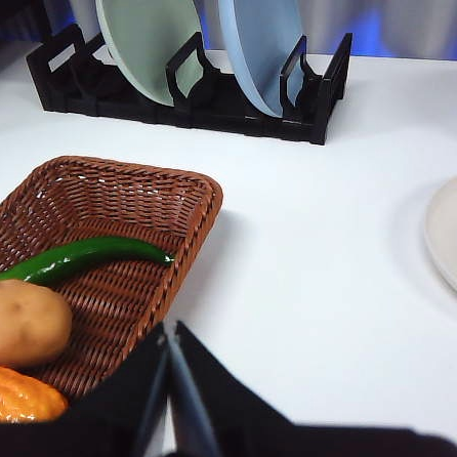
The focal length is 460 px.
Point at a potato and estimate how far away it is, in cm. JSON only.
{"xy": [12, 323], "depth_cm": 32.3}
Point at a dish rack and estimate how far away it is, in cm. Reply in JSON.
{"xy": [85, 86], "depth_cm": 66.4}
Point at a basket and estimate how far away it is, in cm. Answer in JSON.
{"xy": [74, 199], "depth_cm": 48.2}
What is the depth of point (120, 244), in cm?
41.5
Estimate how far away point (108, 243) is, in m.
0.414
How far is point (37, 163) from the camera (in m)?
0.600
